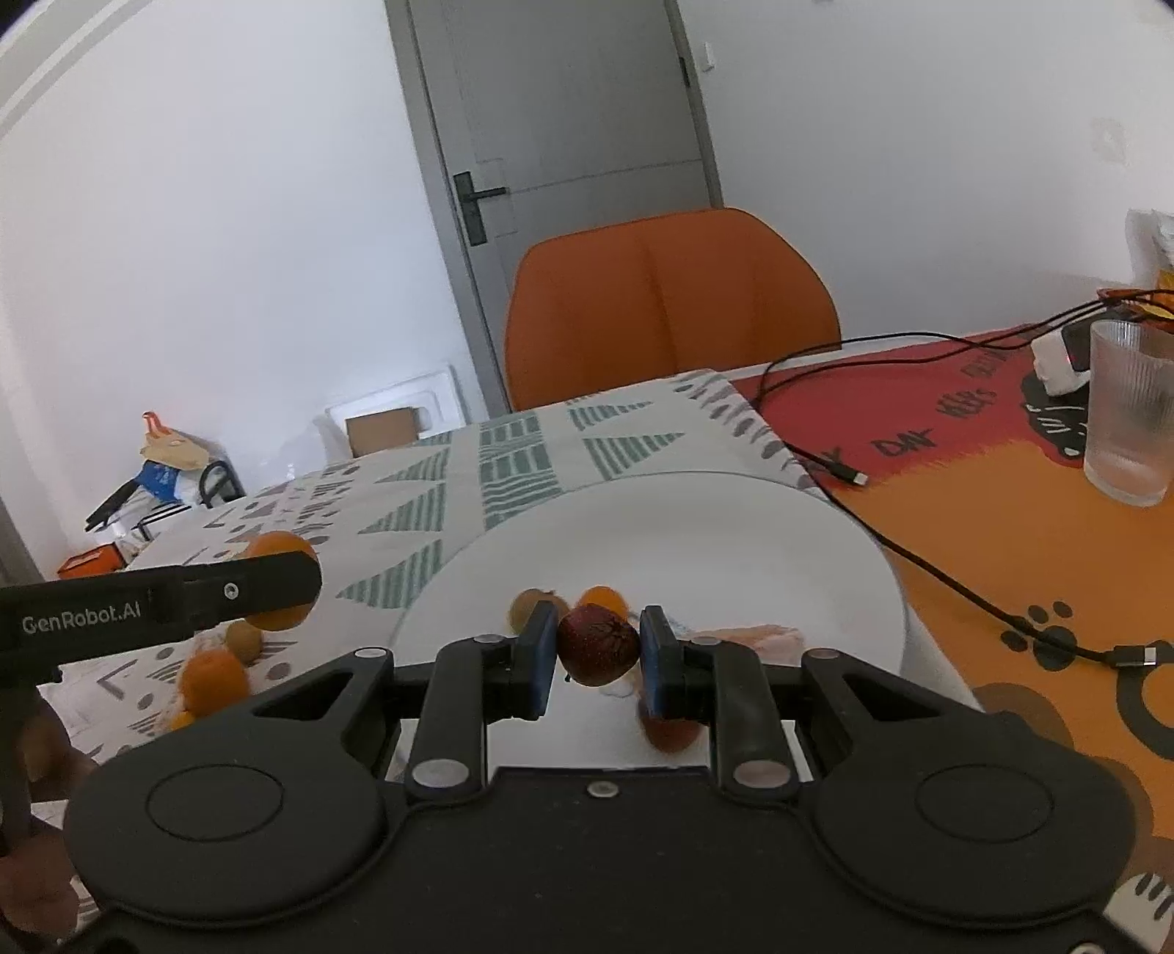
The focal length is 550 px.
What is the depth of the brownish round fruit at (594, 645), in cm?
12.5
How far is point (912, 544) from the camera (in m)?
0.263
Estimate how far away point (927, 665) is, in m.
0.178
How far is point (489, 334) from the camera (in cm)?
165.9
